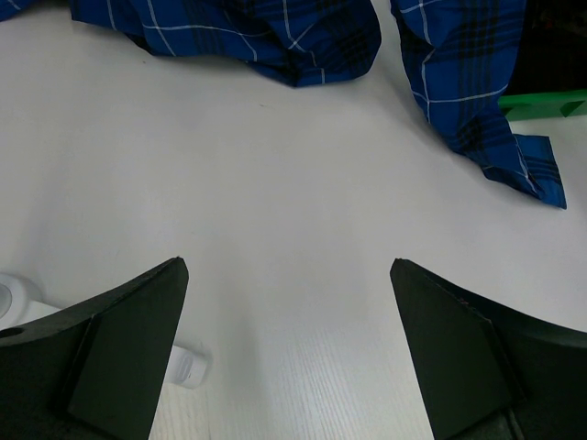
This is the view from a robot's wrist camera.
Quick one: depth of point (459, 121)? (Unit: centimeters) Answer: 42.4 centimeters
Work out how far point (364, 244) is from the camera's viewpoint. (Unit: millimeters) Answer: 398 millimeters
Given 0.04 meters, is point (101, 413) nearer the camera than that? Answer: no
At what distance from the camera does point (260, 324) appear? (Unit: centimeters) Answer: 34.6 centimeters
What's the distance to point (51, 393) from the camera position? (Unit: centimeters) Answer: 6.7 centimeters
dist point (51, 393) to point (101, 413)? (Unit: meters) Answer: 0.021 meters
